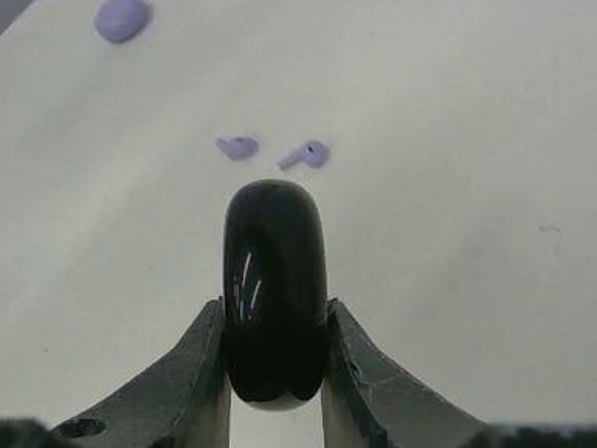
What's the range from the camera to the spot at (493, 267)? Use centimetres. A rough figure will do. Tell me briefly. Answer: Looks like 30 centimeters.
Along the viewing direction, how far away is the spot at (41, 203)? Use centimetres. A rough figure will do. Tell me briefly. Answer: 48 centimeters or so.
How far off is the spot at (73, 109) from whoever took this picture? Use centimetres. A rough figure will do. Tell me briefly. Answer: 52 centimeters or so.
